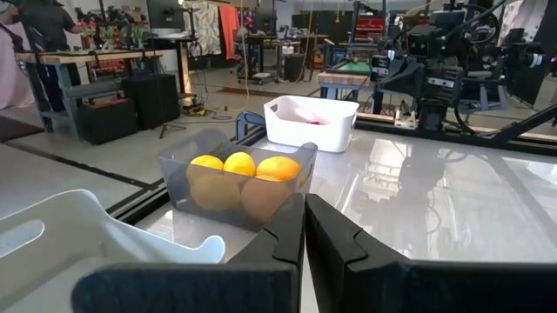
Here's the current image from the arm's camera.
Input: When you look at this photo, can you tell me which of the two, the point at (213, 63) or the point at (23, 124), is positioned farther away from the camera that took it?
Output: the point at (213, 63)
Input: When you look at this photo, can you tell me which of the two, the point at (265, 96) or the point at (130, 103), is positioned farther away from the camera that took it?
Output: the point at (265, 96)
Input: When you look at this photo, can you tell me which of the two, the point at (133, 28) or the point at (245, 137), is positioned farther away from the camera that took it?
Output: the point at (133, 28)
